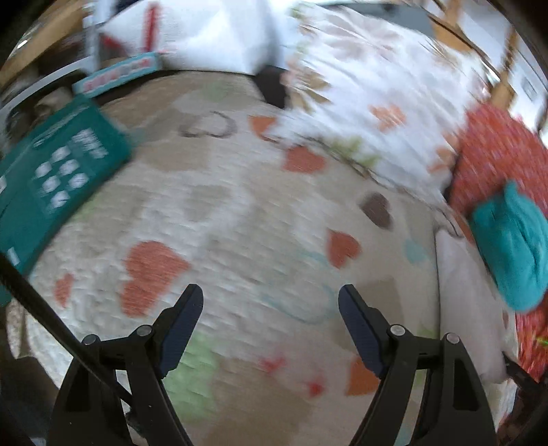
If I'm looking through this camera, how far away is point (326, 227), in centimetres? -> 30.0 centimeters
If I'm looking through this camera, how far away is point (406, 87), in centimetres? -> 27.5 centimeters
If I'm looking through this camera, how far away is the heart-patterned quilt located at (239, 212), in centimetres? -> 27.5 centimeters
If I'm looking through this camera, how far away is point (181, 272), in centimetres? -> 21.1 centimeters
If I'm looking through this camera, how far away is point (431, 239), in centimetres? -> 32.1 centimeters
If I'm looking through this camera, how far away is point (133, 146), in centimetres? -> 29.9 centimeters
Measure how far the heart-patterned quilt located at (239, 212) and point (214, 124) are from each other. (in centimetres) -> 23.1 centimeters
